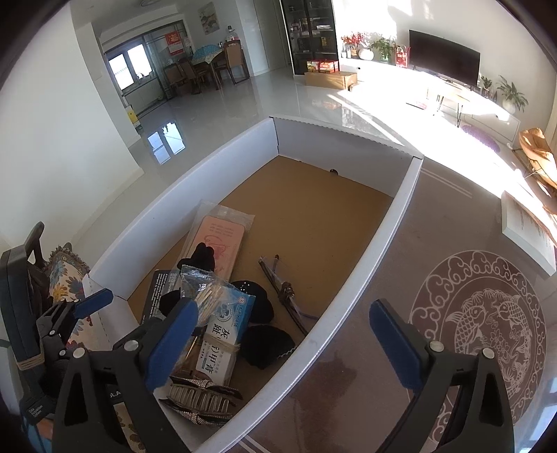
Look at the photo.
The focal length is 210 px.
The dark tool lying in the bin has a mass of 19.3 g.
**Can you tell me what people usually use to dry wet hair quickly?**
A hair dryer

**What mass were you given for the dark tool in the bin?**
19.3 g

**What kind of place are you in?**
A bright indoor room

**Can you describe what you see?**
An open bin holds several packaged items, black bundles and a dark tool, with black gripper parts at the edges and a bright room with plants and a screen behind.

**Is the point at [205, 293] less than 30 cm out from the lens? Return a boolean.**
true

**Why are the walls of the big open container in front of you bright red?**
They aren't red; they're white.

